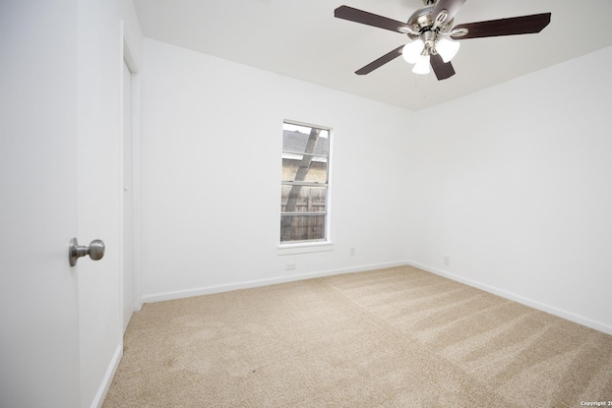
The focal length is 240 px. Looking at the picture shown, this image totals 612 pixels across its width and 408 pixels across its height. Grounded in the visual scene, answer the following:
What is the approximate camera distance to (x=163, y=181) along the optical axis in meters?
2.52

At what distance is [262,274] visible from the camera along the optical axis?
308 cm

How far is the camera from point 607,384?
1.60 m

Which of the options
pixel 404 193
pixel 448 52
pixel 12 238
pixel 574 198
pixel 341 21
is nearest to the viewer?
pixel 12 238

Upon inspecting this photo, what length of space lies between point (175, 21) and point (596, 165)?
4.11m

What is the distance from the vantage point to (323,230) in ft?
11.9

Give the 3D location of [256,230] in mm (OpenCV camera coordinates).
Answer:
(-611, 327, 3008)

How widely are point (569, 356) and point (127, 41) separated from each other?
13.4 ft

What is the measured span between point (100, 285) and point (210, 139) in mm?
1790

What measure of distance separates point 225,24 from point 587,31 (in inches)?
121

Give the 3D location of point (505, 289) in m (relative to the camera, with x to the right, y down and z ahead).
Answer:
(2.43, 1.04, 2.96)

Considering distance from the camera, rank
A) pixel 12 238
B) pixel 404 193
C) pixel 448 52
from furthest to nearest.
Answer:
pixel 404 193, pixel 448 52, pixel 12 238

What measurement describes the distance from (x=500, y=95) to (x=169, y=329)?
440 cm

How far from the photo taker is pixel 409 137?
164 inches

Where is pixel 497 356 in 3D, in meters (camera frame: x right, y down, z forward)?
(1.46, 1.16, 1.85)

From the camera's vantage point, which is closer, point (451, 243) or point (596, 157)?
point (596, 157)

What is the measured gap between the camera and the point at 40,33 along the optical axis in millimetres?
571

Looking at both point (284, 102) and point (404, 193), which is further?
point (404, 193)

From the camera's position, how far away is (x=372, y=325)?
7.31 feet

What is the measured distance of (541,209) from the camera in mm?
2678

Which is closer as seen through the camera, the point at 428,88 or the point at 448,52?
the point at 448,52

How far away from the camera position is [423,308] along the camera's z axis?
259 cm

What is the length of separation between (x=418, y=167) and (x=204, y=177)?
11.0ft
